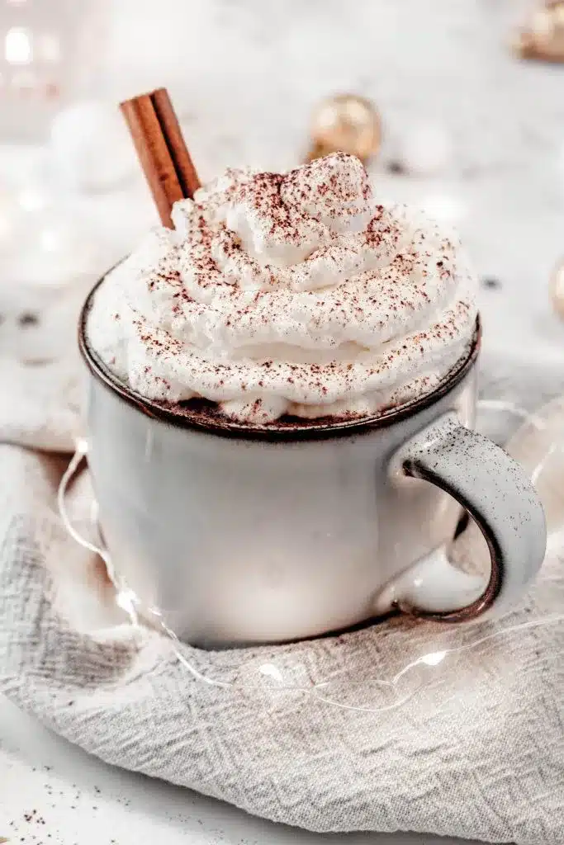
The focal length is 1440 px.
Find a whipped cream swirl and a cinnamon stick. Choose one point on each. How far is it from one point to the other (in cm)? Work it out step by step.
Whipped cream swirl: at (286, 298), depth ≈ 31.1 cm
Cinnamon stick: at (161, 150), depth ≈ 35.8 cm
Gap across the image ≈ 5.1 cm
Depth gap = 35.8 - 31.1 = 4.7 cm
Distance = √(gap across the image² + depth gap²) = √(5.1² + 4.7²) = 6.9 cm
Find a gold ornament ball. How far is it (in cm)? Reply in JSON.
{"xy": [346, 127], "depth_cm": 56.5}
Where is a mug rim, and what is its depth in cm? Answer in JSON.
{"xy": [271, 427], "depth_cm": 29.9}
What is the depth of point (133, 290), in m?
0.32
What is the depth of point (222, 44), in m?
0.69
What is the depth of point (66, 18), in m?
0.68
